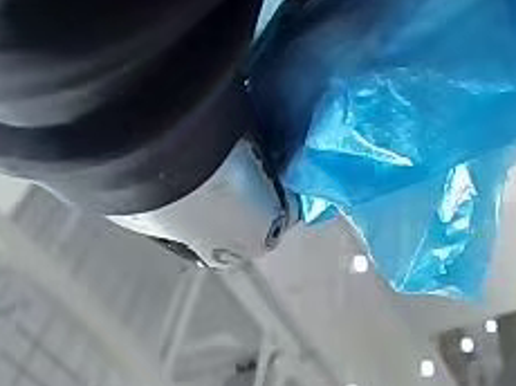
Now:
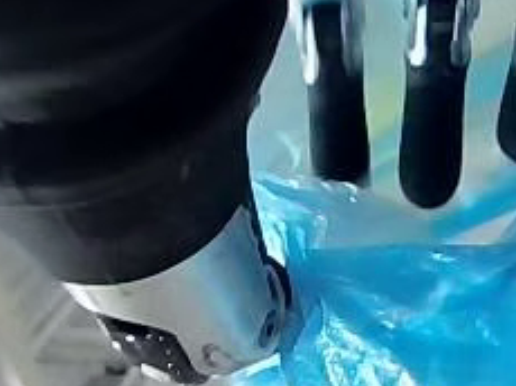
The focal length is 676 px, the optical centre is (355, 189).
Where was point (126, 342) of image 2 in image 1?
moved
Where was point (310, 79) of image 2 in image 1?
hidden
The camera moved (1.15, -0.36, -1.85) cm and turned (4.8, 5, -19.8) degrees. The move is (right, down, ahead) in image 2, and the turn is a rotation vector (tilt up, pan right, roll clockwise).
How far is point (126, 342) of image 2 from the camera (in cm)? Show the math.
Same point in image 1: it moved, so can't triangulate
Depth ≈ 10.3 cm
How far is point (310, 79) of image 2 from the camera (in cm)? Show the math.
Same point in image 1: hidden, so can't triangulate
Depth ≈ 15.1 cm
